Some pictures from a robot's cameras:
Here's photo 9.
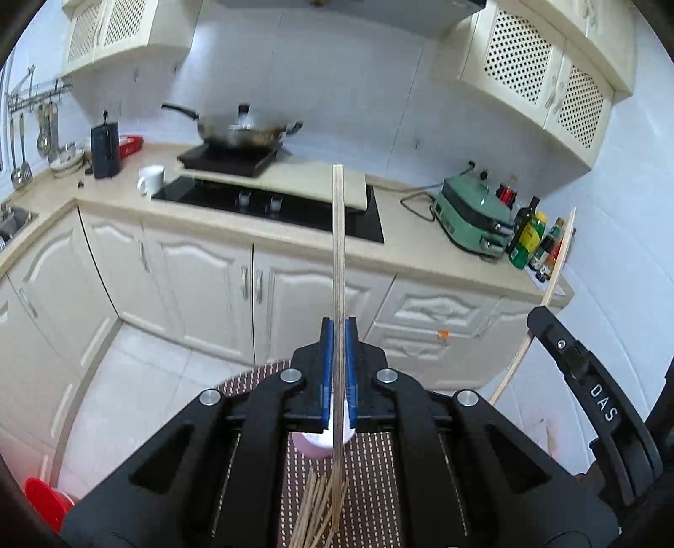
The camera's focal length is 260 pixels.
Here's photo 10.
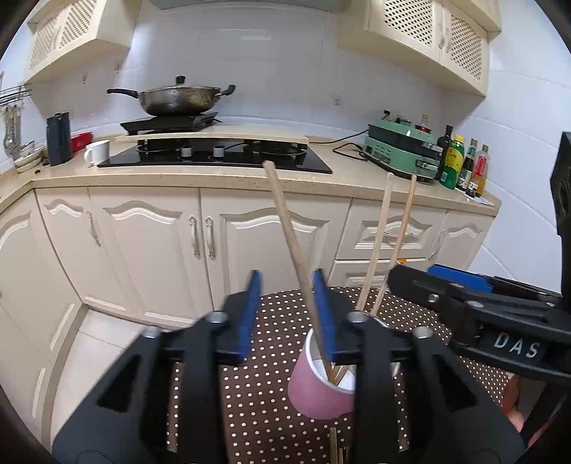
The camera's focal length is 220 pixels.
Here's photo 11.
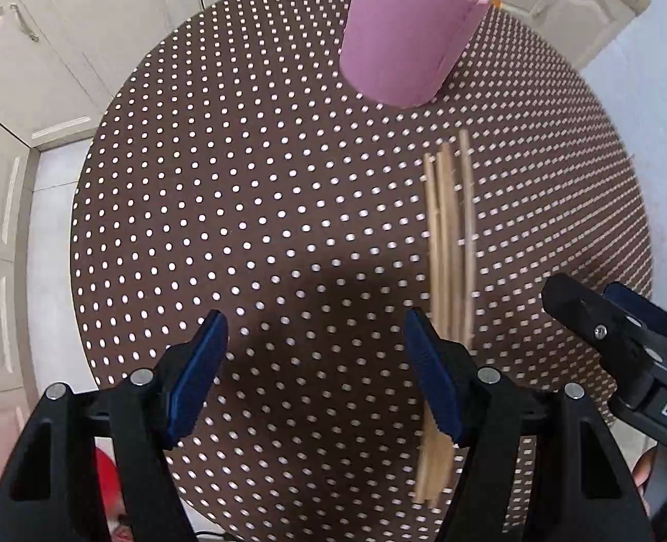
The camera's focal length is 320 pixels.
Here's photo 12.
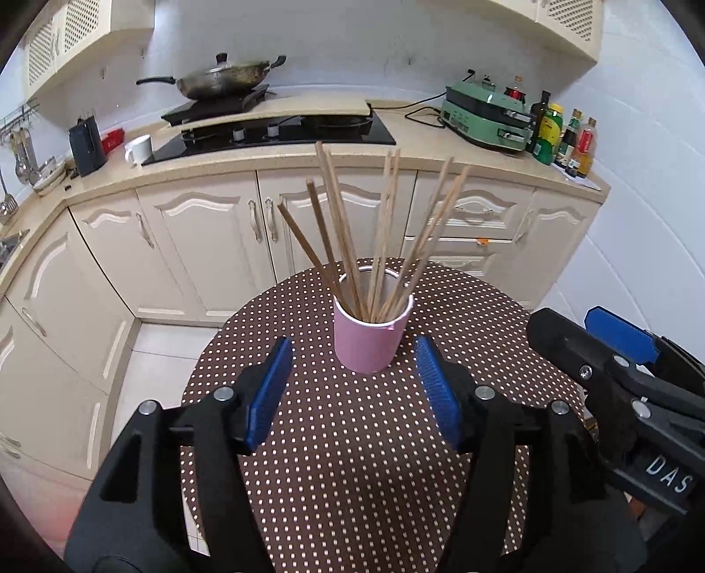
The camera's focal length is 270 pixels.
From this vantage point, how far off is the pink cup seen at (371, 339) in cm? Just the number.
25.7
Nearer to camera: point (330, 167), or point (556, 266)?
point (330, 167)
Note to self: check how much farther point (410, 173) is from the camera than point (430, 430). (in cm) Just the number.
36.7
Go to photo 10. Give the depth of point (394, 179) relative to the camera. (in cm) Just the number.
66.1
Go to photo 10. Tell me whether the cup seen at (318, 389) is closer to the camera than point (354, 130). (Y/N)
Y
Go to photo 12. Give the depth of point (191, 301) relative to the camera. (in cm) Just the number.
93.3
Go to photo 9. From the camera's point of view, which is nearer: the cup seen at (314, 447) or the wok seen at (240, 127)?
cup
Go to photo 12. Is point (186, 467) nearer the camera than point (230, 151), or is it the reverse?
point (186, 467)
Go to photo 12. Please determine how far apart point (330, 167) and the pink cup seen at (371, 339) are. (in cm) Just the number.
17.1
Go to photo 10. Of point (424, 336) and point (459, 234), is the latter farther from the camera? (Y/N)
Y
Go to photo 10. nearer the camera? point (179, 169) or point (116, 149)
point (179, 169)
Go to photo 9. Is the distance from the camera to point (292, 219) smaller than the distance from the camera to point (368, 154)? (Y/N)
Y
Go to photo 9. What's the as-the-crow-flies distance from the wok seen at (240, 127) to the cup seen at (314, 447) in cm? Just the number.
77.0
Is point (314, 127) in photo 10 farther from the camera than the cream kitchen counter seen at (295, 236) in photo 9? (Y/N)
Y
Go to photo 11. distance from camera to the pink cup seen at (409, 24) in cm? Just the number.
12.5
